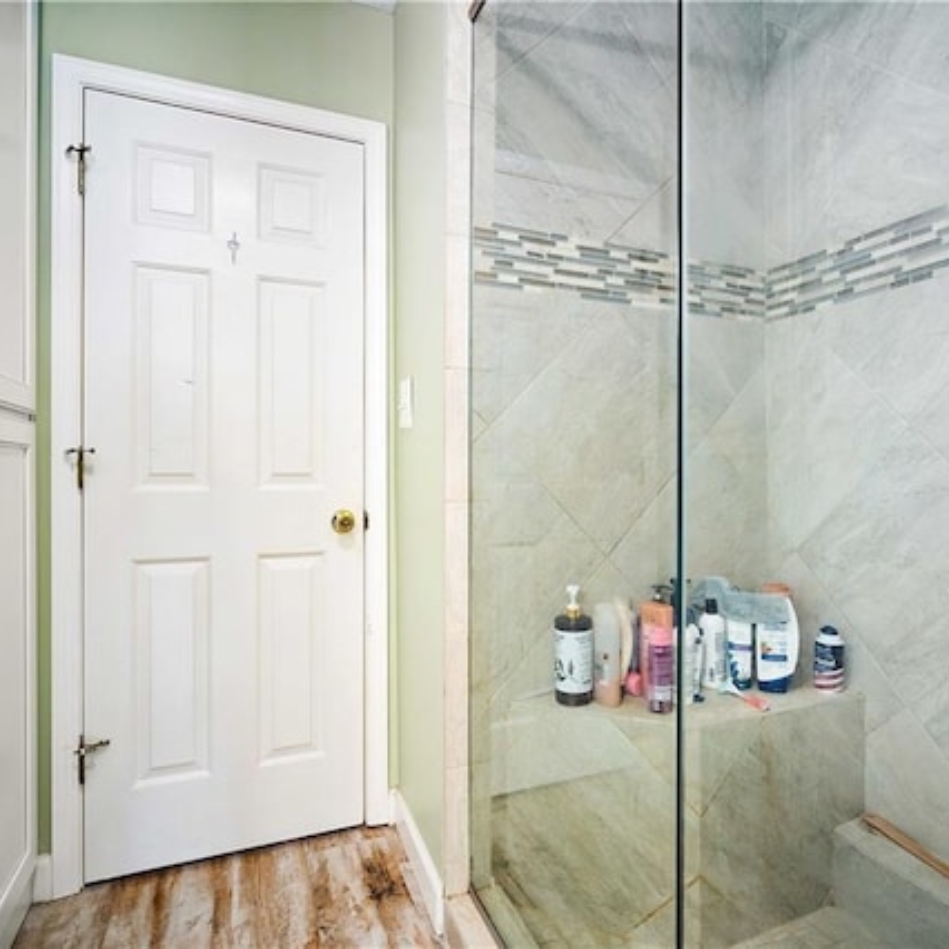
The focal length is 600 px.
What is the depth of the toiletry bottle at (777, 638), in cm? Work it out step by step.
Opposite edges: (779, 584), (776, 693)
Real span ≈ 19.5 cm
Span in the image = sqrt((779 - 776)^2 + (693 - 584)^2) = 109 px
Distance = focal length * real span / span in the image = 600 * 19.5 / 109 = 107.3 cm
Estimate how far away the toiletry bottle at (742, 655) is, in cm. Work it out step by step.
Opposite edges: (740, 620), (740, 690)
Real span ≈ 12.0 cm
Span in the image = 690 - 620 = 70 px
Distance = focal length * real span / span in the image = 600 * 12.0 / 70 = 102.9 cm
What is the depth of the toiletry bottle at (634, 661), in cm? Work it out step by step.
Opposite edges: (634, 616), (634, 697)
Real span ≈ 15.8 cm
Span in the image = 697 - 616 = 81 px
Distance = focal length * real span / span in the image = 600 * 15.8 / 81 = 117.0 cm
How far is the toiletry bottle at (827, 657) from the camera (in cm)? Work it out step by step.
Opposite edges: (829, 624), (829, 690)
Real span ≈ 11.8 cm
Span in the image = 690 - 624 = 66 px
Distance = focal length * real span / span in the image = 600 * 11.8 / 66 = 107.3 cm
